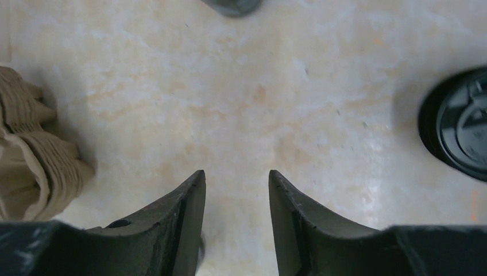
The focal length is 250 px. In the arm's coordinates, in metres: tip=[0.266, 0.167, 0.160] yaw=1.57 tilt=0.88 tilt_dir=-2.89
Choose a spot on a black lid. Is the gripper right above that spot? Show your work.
Black lid: pixel (452, 125)
Where the gripper would land: (275, 154)
Gap right in the image ~ 0.150 m
Gap up in the image ~ 0.032 m
Image right, in the arm's axes = (cos(yaw), sin(yaw)) = (cos(1.57), sin(1.57)) = (0.001, 1.000)
Image up, in the arm's axes = (-sin(yaw), cos(yaw)) = (-1.000, 0.001)
Move = gap right * image right + gap up * image up = 0.150 * (0.001, 1.000) + 0.032 * (-1.000, 0.001) = (-0.032, 0.150) m
Goal = tip + move = (0.266, 0.167) + (-0.032, 0.150) = (0.234, 0.317) m
Length of the move = sqrt((-0.032)**2 + 0.150**2) = 0.153 m
Lined up (within 0.02 m)? 0.153 >= 0.02, so no
